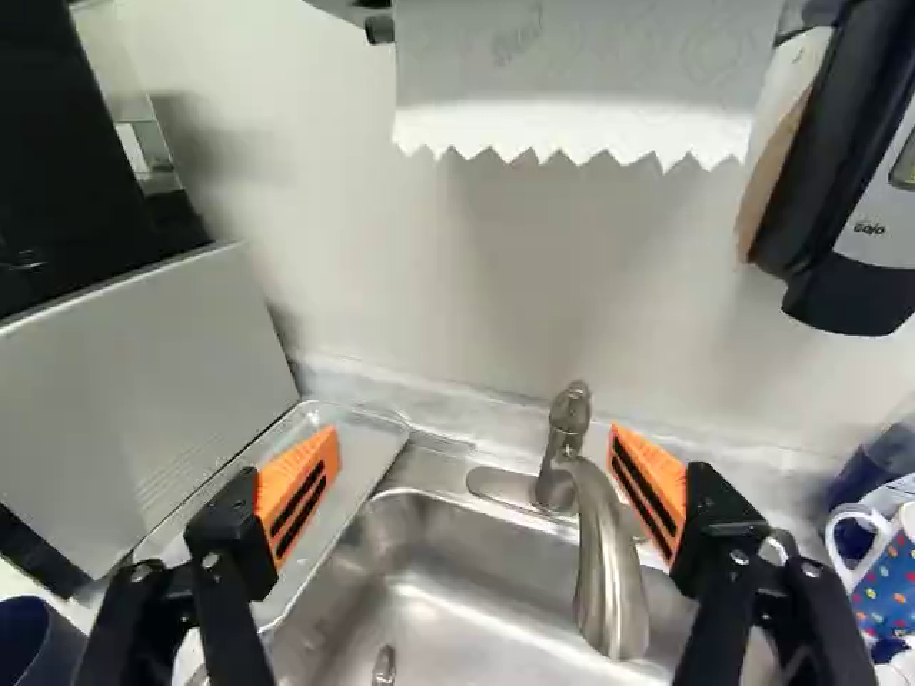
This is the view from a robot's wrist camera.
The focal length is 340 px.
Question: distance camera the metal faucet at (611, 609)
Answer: The depth is 22.0 centimetres.

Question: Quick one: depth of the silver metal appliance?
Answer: Depth: 36.4 centimetres.

